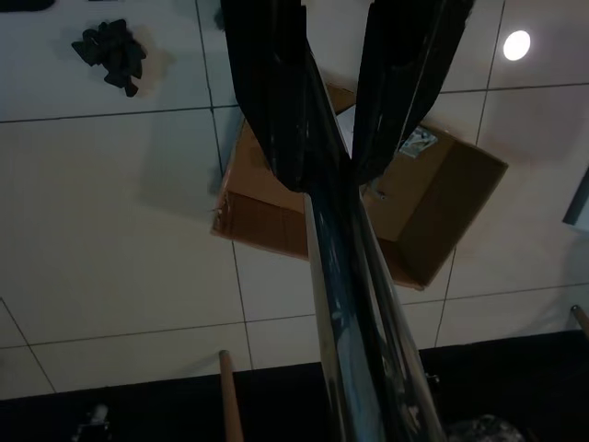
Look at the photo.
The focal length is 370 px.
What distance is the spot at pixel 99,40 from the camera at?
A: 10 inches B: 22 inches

B

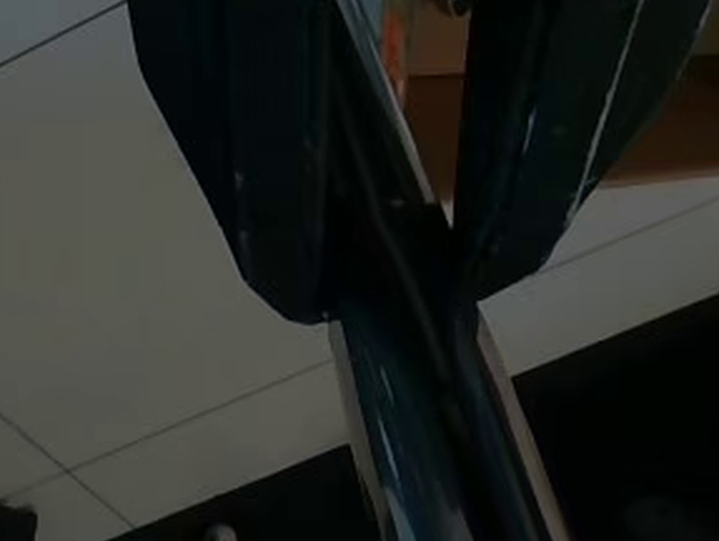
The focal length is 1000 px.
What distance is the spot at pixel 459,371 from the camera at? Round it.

4 inches

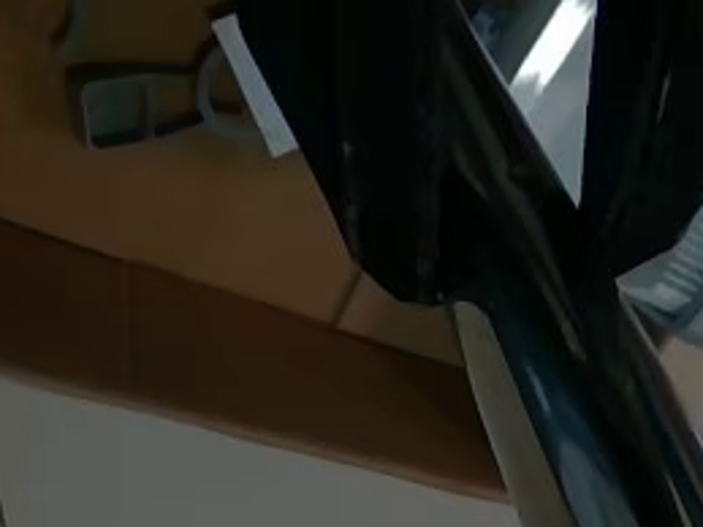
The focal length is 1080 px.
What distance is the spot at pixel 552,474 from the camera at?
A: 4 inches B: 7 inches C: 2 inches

A

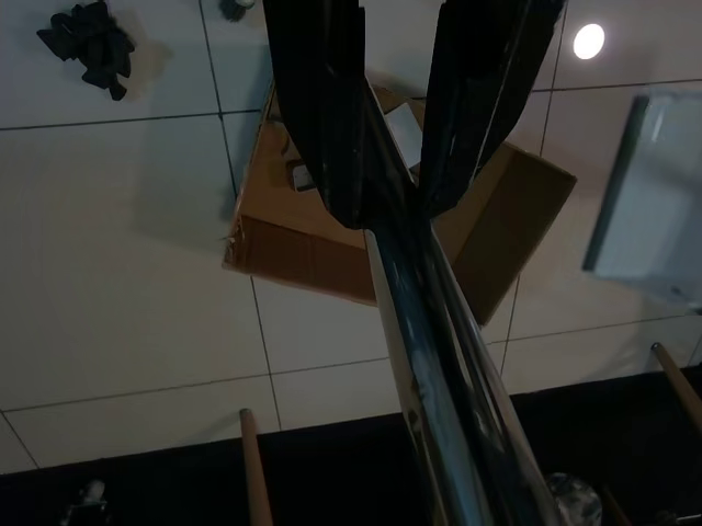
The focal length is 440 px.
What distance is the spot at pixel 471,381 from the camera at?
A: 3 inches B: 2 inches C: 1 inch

A

